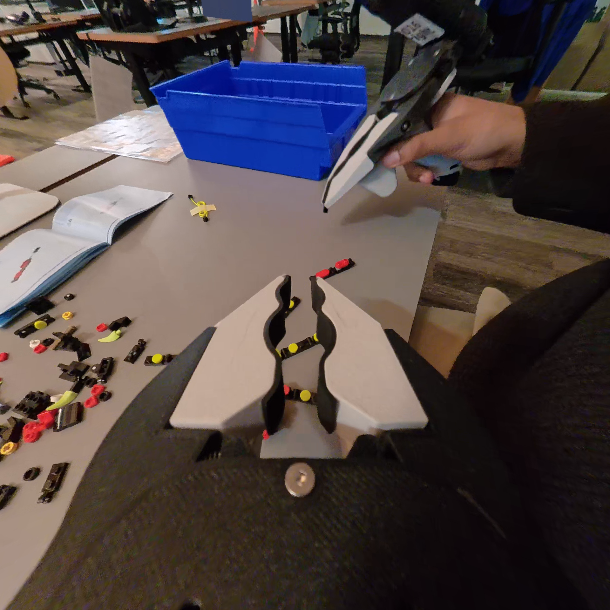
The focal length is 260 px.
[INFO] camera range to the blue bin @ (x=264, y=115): 35.3 centimeters
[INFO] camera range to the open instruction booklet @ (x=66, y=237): 31.5 centimeters
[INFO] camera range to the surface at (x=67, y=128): 263.7 centimeters
